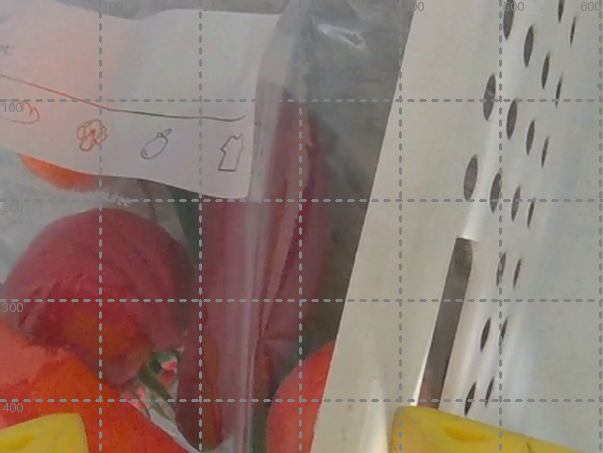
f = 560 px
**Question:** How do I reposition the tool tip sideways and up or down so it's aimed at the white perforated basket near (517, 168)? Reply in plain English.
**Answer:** 6.6 cm to the right and 2.9 cm up, then it's aligned.

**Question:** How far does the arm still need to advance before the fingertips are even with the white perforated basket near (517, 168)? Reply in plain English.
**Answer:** I'd say 5.3 cm.

